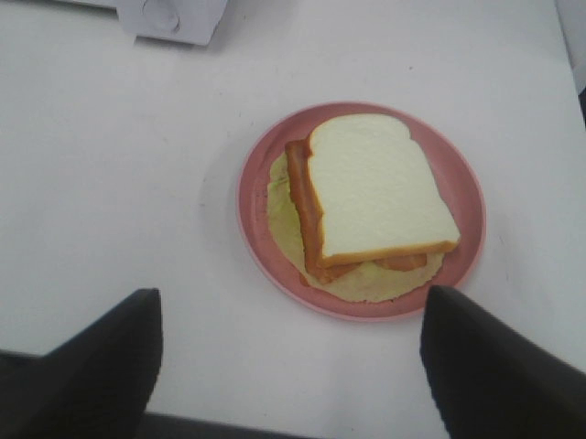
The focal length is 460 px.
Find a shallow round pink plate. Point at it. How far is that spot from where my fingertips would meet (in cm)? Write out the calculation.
Where the fingertips would meet: at (293, 320), depth ≈ 12.0 cm
Shallow round pink plate: at (456, 182), depth ≈ 40.4 cm
Forward = object depth − fingertip depth = 40.4 − 12.0 = 28.4 cm
Right of the fingertips ≈ 14.3 cm
Down from the fingertips ≈ -4.8 cm
Distance = √(forward² + right² + down²) = √(28.4² + 14.3² + (-4.8)²) = 32.2 cm
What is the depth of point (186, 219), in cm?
39.5
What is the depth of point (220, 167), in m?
0.425
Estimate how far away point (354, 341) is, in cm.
34.8
